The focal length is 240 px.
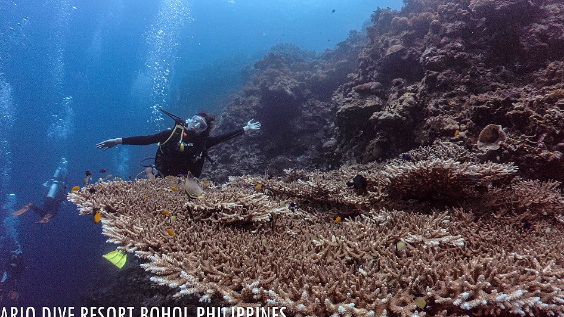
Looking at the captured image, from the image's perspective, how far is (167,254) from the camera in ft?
8.33

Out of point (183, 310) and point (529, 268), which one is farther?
point (183, 310)

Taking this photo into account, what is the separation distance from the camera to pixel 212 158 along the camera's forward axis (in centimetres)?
1290

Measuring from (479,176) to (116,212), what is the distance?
508cm

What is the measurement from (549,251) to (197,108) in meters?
35.2

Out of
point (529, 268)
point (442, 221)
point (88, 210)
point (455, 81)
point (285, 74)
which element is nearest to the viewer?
point (529, 268)

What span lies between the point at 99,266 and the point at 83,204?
13.9 metres

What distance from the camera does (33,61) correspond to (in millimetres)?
46935

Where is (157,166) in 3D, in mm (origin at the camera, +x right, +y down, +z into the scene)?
(-3417, 219, 6865)

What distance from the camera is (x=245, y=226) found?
3238 mm

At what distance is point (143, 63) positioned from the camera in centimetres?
6852

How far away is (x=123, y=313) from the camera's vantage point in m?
7.14

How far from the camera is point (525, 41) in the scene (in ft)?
19.6

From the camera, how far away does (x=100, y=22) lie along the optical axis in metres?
53.5

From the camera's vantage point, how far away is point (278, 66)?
16.2m

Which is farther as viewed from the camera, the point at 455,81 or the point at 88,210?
the point at 455,81

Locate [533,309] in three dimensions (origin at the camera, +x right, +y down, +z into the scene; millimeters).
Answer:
(2036, 1219, 1896)

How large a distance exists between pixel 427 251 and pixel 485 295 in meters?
0.71

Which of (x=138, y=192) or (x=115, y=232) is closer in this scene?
(x=115, y=232)

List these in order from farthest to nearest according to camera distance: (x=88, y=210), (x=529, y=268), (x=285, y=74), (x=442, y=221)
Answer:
(x=285, y=74) > (x=88, y=210) > (x=442, y=221) > (x=529, y=268)

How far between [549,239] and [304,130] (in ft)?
34.3

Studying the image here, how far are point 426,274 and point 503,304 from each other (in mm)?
515

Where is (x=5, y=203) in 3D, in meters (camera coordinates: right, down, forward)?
(-44.74, 7.28, 41.40)
